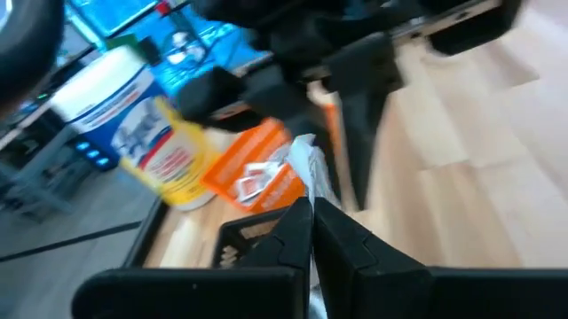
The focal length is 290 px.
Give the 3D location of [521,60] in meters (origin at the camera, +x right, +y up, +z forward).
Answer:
(0.262, 0.113, 0.316)

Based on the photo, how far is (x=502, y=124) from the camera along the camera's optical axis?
0.274 meters

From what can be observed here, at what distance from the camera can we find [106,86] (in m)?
0.307

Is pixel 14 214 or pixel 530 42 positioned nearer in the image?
pixel 530 42

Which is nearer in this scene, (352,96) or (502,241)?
(352,96)

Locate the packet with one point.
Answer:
[310,168]

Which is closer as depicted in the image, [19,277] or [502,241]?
[502,241]

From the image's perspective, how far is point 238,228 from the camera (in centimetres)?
27.9

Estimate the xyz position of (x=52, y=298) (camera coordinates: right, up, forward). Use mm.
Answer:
(-1683, -984, 2055)

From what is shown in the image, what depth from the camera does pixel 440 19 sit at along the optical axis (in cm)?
12.3

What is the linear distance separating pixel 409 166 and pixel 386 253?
0.253 metres

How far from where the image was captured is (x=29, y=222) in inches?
132.35

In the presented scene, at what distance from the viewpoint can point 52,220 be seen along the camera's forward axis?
3.094 metres

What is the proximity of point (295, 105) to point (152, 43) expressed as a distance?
509.1 cm

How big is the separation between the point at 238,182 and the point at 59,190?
12.818ft

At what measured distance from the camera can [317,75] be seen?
0.162 meters

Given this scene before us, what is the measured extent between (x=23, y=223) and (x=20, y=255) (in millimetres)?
800

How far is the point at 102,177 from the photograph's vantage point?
3.254 m
